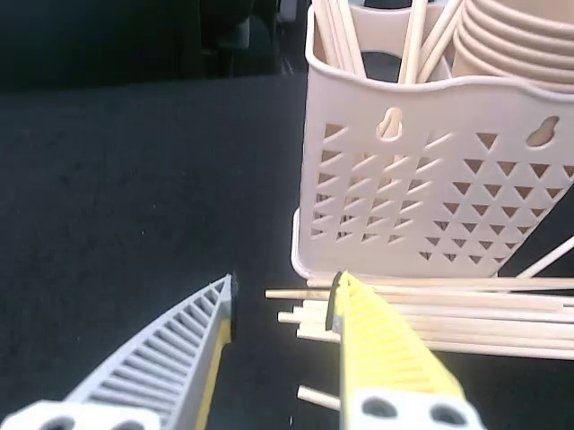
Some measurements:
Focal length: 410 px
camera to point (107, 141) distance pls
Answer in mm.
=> Maybe 370 millimetres.
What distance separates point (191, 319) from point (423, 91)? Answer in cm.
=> Looks like 12.4 centimetres.
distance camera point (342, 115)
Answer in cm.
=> 17.6 centimetres or so.
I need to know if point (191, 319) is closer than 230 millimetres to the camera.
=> yes
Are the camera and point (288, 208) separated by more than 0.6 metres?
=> no
